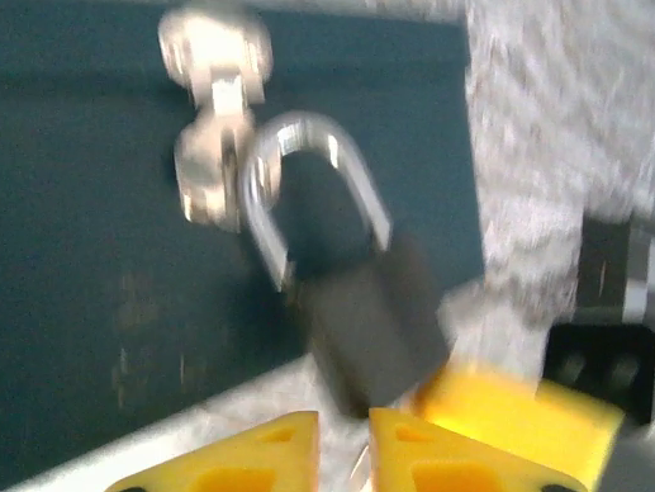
### quick check: the spot at column 345, row 471 or the spot at column 496, row 241 closer to cam? Use a full sentence.
Looking at the spot at column 345, row 471 and the spot at column 496, row 241, what sits nearer the lens is the spot at column 345, row 471.

### quick check: the spot at column 488, row 52 or the spot at column 376, row 378 closer to cam? Use a full sentence.
Looking at the spot at column 488, row 52 and the spot at column 376, row 378, what sits nearer the lens is the spot at column 376, row 378.

### quick check: the spot at column 485, row 157 or the spot at column 570, row 171 closer to cam? Use a full sentence.
Looking at the spot at column 485, row 157 and the spot at column 570, row 171, what sits nearer the lens is the spot at column 485, row 157.

### what's the real distance the spot at column 488, row 52 to the spot at column 376, row 378
Use a full sentence.
The estimated distance from the spot at column 376, row 378 to the spot at column 488, row 52 is 0.324 m.

### how far the spot at column 485, row 157 from the spot at column 545, row 236
Use a full sentence.
Taking depth into account, the spot at column 485, row 157 and the spot at column 545, row 236 are 0.096 m apart.

### How distant is the spot at column 345, row 471 from the spot at column 496, row 241? Use a full sentence.
distance from the spot at column 496, row 241 to the spot at column 345, row 471 is roughly 0.190 m

